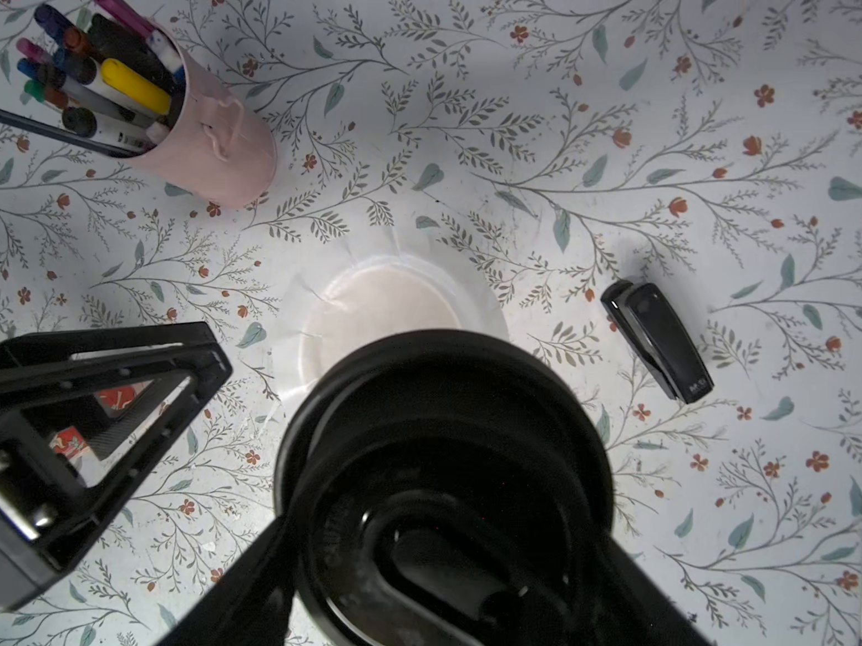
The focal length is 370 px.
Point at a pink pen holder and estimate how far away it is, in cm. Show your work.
Position in the image: (217, 156)
Endpoints: (184, 189), (230, 91)
Size in pixels = √((230 − 184)² + (189 − 91)²) = 108 px
Physical size ≈ 8.4 cm
Distance from the camera = focal length × physical size / size in pixels = 370 × 8.4 / 108 = 28.8 cm
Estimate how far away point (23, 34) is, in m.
0.397
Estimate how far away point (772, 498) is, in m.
0.324
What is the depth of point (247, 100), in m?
0.373
